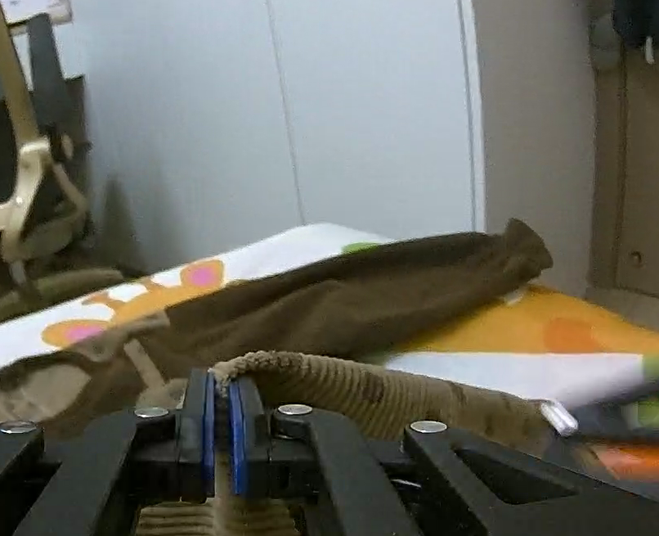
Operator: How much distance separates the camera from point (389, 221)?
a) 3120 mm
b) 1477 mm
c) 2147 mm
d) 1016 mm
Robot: d)
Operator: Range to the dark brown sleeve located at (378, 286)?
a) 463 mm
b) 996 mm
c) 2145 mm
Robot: a)
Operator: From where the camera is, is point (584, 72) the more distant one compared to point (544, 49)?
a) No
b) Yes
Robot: b)
